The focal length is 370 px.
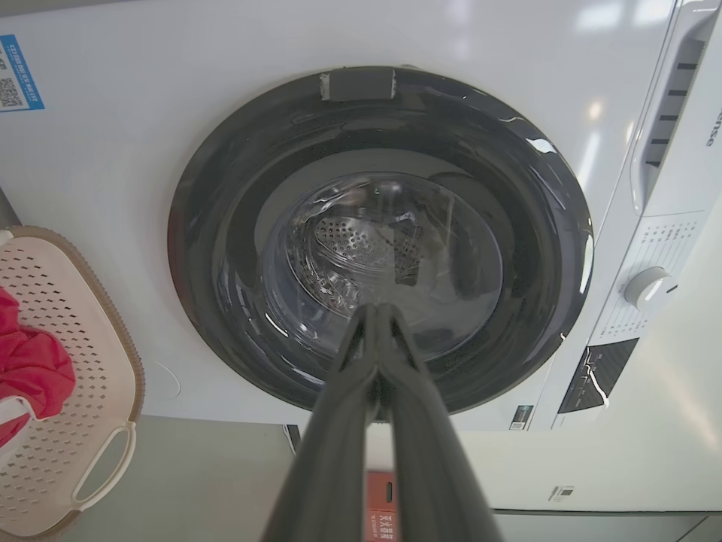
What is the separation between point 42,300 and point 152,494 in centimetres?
54.1

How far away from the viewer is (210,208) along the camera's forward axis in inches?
17.33

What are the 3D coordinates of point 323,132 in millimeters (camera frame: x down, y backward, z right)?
(-144, -393, -40)

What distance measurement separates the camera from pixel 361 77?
1.168 feet

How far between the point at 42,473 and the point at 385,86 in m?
0.606

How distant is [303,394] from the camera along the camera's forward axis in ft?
1.923

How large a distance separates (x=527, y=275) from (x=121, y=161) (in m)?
0.505

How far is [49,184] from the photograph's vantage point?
0.482 meters

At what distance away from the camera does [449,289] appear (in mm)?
517

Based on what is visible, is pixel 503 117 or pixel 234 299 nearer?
pixel 503 117

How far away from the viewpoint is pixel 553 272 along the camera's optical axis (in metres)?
0.429

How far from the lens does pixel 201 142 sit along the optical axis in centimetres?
42.9

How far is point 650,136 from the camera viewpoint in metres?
0.392

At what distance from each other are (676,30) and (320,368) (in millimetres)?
589

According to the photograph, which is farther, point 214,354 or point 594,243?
point 214,354

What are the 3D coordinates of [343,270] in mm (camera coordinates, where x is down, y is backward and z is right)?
(-1, -541, -26)

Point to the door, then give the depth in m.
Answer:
[216, 248], 0.470 m
